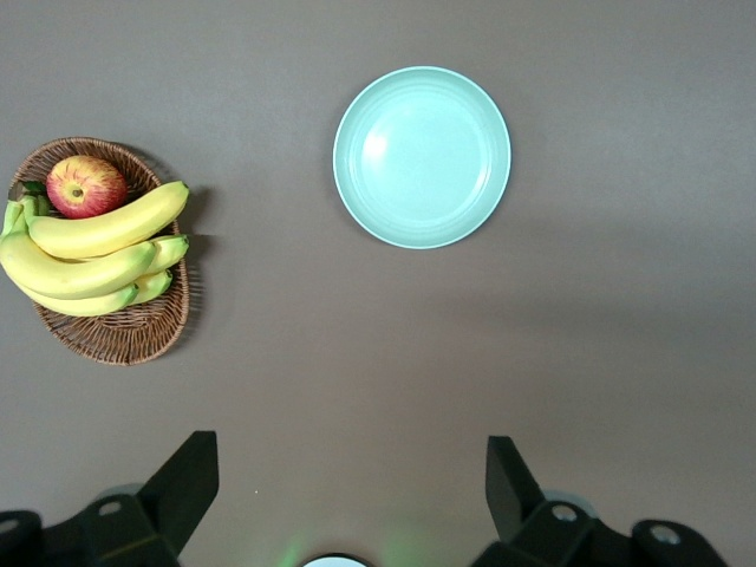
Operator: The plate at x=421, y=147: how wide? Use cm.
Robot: 19.9 cm.
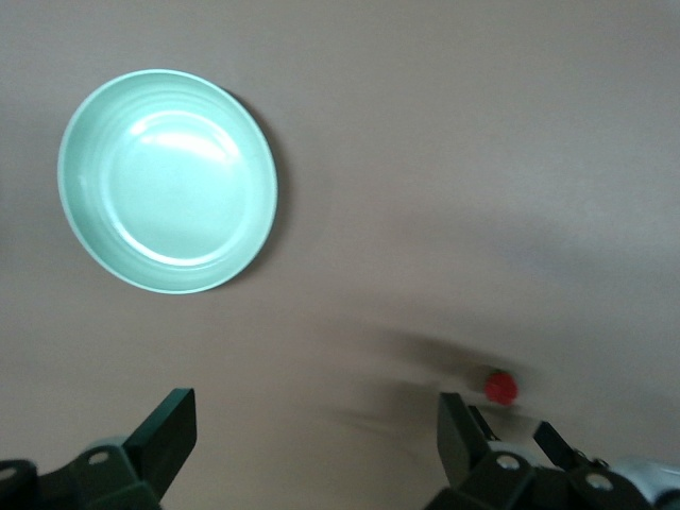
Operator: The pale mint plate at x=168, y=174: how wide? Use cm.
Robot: 19.9 cm.
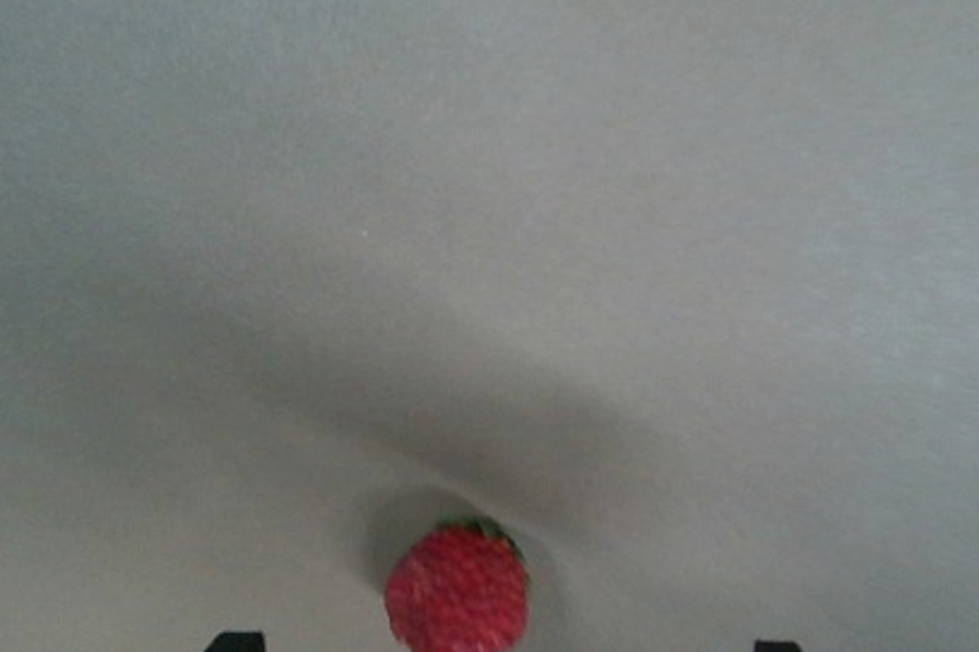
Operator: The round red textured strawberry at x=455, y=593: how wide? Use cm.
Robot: 3.2 cm.
